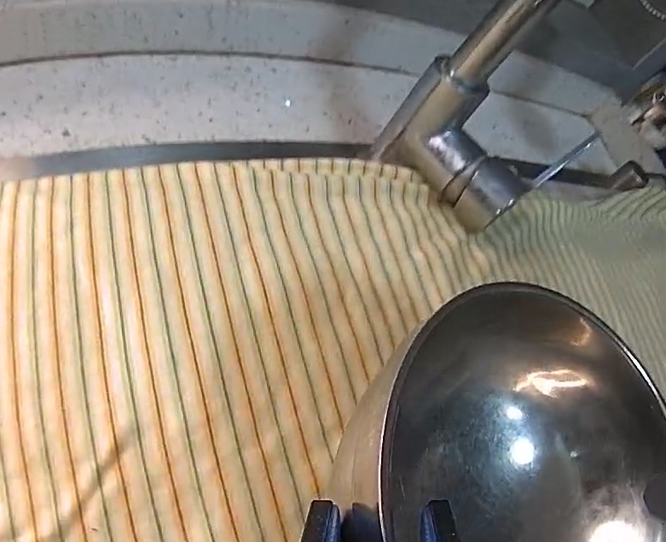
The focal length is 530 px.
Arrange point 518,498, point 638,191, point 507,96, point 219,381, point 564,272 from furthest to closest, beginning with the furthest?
point 507,96 → point 638,191 → point 564,272 → point 219,381 → point 518,498

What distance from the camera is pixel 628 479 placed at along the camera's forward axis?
0.160 metres

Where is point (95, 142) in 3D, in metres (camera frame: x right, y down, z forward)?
(-0.141, -0.082, 0.286)

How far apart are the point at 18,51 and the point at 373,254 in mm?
277

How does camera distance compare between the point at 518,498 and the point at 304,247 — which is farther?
the point at 304,247

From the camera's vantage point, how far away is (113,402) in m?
0.185

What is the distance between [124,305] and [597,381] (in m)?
0.189

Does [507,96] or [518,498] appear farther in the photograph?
[507,96]

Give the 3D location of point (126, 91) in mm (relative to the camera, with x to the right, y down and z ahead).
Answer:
(-136, -123, 315)

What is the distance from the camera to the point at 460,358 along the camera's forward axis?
159 mm

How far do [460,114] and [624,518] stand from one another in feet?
0.720

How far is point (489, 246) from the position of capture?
0.308 metres

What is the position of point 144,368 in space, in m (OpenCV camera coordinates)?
(-0.076, 0.036, 0.197)

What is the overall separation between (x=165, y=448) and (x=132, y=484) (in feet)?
0.063

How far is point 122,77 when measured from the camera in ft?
1.050

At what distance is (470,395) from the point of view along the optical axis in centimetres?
16.1

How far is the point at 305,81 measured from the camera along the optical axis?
1.253 feet

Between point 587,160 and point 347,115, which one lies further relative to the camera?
point 587,160

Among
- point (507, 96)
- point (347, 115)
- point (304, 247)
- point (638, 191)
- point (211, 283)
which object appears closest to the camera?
point (211, 283)

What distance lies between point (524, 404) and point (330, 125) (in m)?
0.257

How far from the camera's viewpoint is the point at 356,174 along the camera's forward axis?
0.290 metres

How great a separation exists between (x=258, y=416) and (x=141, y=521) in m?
0.064

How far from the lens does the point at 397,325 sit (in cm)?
25.3
